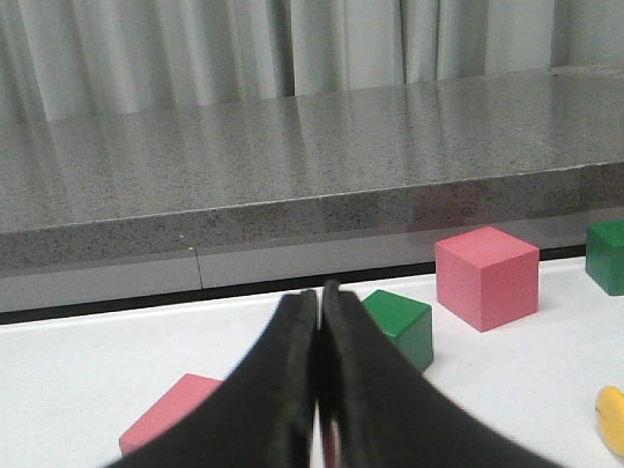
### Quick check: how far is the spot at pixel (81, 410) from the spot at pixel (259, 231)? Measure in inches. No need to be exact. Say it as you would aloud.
Eight inches.

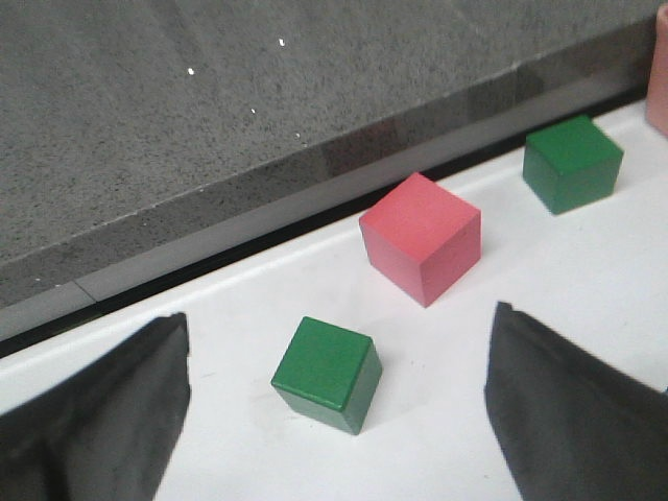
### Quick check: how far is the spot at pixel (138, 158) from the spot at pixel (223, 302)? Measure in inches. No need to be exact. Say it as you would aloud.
Five inches.

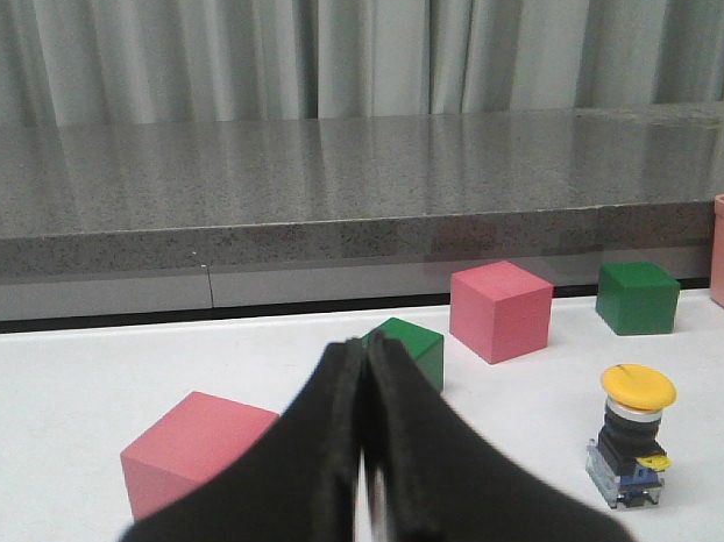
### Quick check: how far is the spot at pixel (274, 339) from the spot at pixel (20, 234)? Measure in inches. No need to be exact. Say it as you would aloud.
Ten inches.

